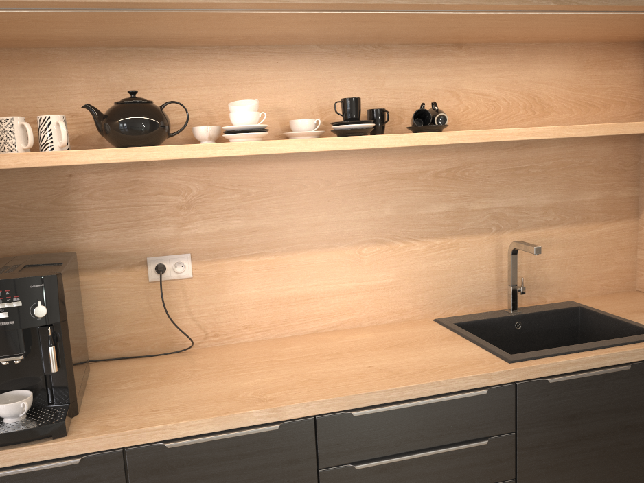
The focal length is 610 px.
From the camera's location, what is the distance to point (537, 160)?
2.42 m

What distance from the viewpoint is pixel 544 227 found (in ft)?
8.08

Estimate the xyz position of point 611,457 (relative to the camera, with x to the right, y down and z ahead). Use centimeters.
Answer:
(92, 69, 196)

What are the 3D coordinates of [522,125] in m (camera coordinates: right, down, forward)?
(0.78, -0.45, 2.38)

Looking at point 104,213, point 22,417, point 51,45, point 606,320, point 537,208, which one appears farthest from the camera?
point 537,208

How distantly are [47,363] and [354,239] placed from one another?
112 cm

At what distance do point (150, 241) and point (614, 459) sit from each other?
167 centimetres

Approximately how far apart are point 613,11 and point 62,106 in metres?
1.70

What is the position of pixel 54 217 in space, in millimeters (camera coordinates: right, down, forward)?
(-862, -79, 1947)

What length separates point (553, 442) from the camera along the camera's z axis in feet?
6.17

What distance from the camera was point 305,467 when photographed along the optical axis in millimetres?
1660

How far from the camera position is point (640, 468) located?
199 centimetres

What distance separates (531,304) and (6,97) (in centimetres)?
206

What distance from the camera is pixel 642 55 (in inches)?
97.8

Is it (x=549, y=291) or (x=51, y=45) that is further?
(x=549, y=291)

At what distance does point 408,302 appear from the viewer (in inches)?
92.2

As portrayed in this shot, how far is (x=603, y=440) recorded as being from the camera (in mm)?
1934

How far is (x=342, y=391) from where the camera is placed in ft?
5.57

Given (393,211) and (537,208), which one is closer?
(393,211)

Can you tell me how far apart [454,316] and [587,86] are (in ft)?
3.47

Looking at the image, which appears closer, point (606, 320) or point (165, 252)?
point (165, 252)

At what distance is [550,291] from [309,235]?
3.46ft

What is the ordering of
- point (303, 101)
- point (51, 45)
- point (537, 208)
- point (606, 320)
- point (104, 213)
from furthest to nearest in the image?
point (537, 208) > point (606, 320) > point (303, 101) > point (104, 213) > point (51, 45)
